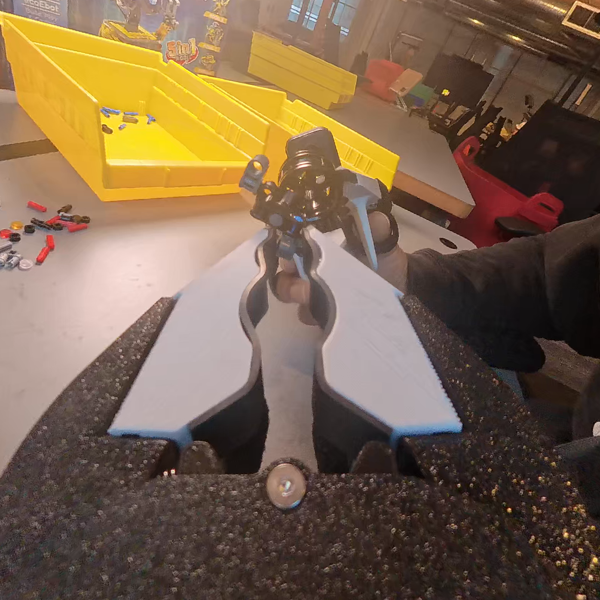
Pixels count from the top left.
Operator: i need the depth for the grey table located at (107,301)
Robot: 0.263 metres
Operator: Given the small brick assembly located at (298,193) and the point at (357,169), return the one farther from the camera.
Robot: the point at (357,169)
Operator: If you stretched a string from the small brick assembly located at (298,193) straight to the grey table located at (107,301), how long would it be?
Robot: 0.193 metres
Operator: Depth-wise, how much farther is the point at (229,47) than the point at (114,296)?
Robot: 0.618 metres
